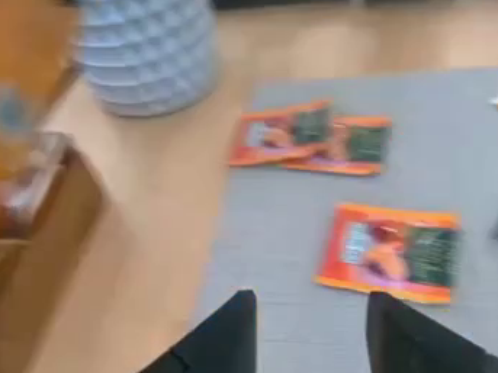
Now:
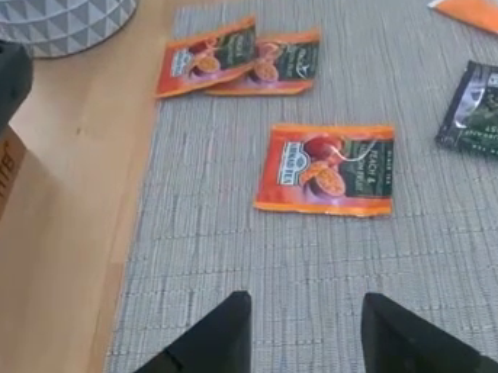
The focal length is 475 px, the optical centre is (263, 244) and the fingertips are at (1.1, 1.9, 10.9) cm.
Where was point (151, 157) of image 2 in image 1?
[222, 221]
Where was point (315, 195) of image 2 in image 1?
[377, 276]
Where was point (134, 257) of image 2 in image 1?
[197, 316]
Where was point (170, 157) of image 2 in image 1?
[240, 223]
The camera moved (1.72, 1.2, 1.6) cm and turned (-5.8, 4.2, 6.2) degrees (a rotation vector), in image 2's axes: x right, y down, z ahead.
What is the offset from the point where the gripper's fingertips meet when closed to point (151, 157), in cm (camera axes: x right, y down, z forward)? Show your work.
Match in image 1: (222, 221)
Lens distortion: small
With the camera's turn undone = (222, 221) rotated by (5.8, -4.2, -6.2) degrees = (181, 179)
Parallax in x = 181 - 151 = 30 px
Pixels from centre = 181 - 263 = -82 px
Depth = (focal length * move right - pixels from centre * move ahead) / parallax = (475 * 1.72 - (-82) * 1.6) / 30 = (817 - (-131.2)) / 30 = 948.2 / 30 = 31.6 cm
Right of the camera = (x - centre x) * depth / focal length = (151 - 263) * 31.6 / 475 = -7.5 cm
Down from the camera = (y - centre y) * depth / focal length = (157 - 244) * 31.6 / 475 = -5.8 cm
Offset = (right, down, depth) - fingertips = (-7.5, -5.8, 31.6) - (1.1, 1.9, 10.9) = (-8.6, -7.7, 20.7) cm
Between the fingers? no
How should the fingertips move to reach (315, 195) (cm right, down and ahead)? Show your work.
Match in image 1: (377, 276)
Lens distortion: small
With the camera's turn undone = (377, 276) rotated by (5.8, -4.2, -6.2) degrees = (341, 217)
Parallax in x = 341 - 315 = 26 px
Pixels from centre = 341 - 263 = 78 px
Depth = (focal length * move right - pixels from centre * move ahead) / parallax = (475 * 1.72 - 78 * 1.6) / 26 = (817 - 124.8) / 26 = 692.2 / 26 = 26.6 cm
Right of the camera = (x - centre x) * depth / focal length = (315 - 263) * 26.6 / 475 = 2.9 cm
Down from the camera = (y - centre y) * depth / focal length = (195 - 244) * 26.6 / 475 = -2.7 cm
Offset = (right, down, depth) - fingertips = (2.9, -2.7, 26.6) - (1.1, 1.9, 10.9) = (1.8, -4.6, 15.7) cm
Between the fingers? no
